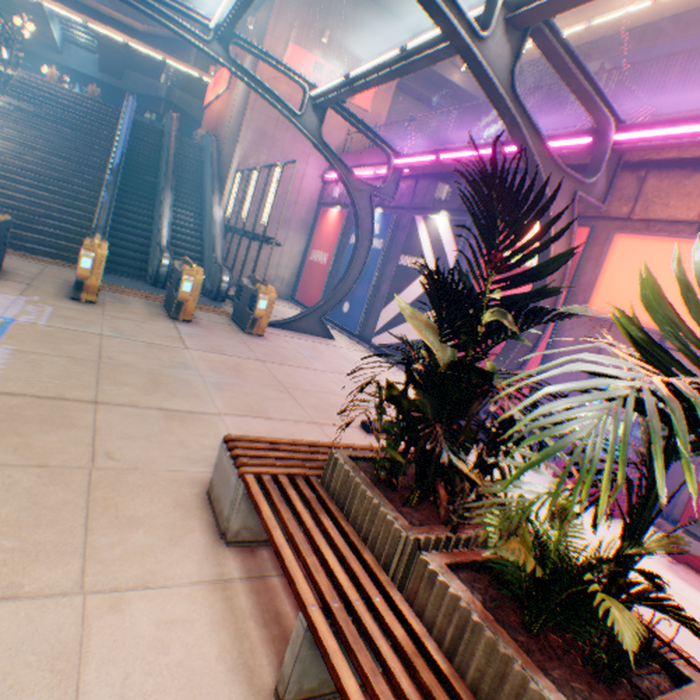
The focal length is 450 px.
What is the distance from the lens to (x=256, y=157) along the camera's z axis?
1892 centimetres

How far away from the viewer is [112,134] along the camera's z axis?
1847cm

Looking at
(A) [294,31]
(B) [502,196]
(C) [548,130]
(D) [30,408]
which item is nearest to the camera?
(B) [502,196]

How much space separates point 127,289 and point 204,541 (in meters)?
10.5

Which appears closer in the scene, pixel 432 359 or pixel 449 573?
pixel 449 573

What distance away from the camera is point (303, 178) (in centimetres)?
2016

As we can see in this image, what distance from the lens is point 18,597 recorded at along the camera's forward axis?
8.85ft

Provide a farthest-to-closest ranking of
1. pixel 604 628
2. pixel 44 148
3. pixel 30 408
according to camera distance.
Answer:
pixel 44 148, pixel 30 408, pixel 604 628

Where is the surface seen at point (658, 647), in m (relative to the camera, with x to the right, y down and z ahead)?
(1.66, 1.60, 2.55)

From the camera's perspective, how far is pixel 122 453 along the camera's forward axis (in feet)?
14.7

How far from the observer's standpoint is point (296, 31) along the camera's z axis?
18.1 m

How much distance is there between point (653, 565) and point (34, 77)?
25.4m

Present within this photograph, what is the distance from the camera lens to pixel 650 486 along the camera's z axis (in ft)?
8.10

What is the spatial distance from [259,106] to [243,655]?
2001 centimetres

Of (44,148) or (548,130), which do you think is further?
(44,148)

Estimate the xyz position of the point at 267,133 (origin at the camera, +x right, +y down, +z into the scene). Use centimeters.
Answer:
(-360, -943, 1882)

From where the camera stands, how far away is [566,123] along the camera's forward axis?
390 inches

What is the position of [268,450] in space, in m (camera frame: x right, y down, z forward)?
(-0.77, 0.93, 4.22)

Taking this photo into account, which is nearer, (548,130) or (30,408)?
(30,408)

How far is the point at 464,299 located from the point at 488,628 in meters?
1.99

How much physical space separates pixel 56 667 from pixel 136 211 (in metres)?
17.5

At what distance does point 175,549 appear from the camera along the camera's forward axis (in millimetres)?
3472

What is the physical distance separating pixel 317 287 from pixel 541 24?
526 inches
